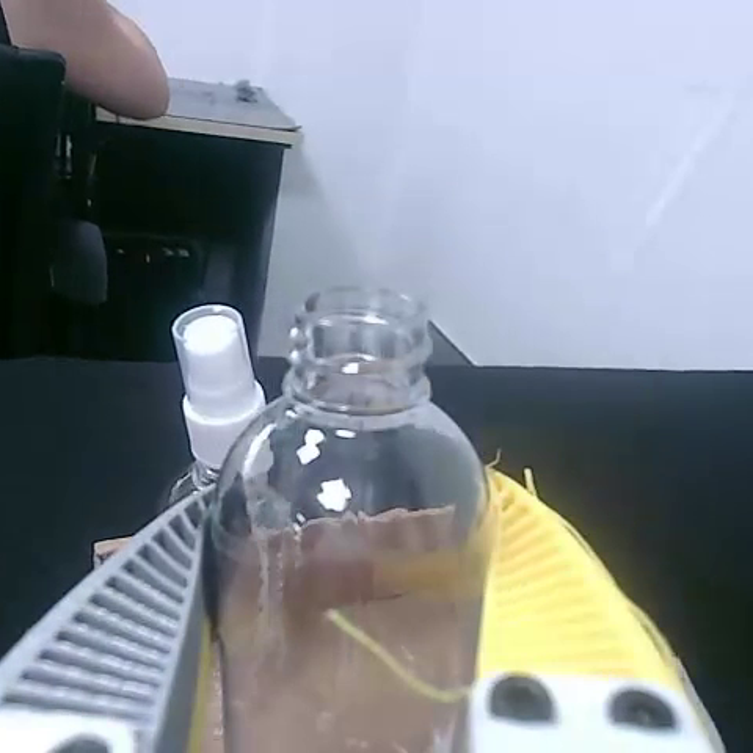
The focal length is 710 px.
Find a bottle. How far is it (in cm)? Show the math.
Pixel: (349, 540)
Endpoints: (209, 520), (493, 520)
Apparent span = 493 − 209 = 284 px
Actual span ≈ 4.1 cm
Distance from the camera = focal length × actual span ÷ apparent span = 710 × 4.1 ÷ 284 = 10.2 cm
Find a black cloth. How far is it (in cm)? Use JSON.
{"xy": [711, 485], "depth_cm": 47.0}
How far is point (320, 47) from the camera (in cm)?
159.5
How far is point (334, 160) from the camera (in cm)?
168.6
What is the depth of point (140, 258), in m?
1.462
